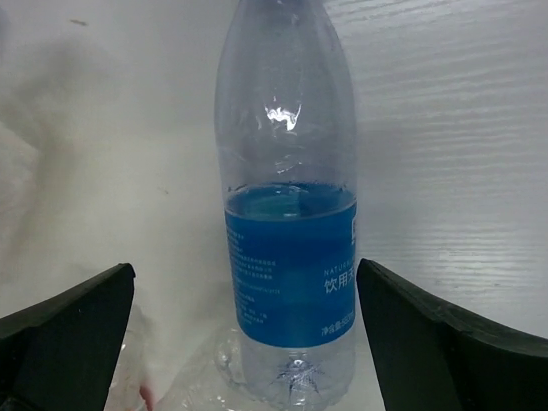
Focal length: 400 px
Distance of point x=487, y=68 from the lens, in centimeters?
=> ~18.7 cm
Distance of point x=436, y=327 from the lens, in centimeters?
=> ~8.4 cm
Distance of point x=38, y=316 from the lens, in centimeters?
=> ~9.0 cm
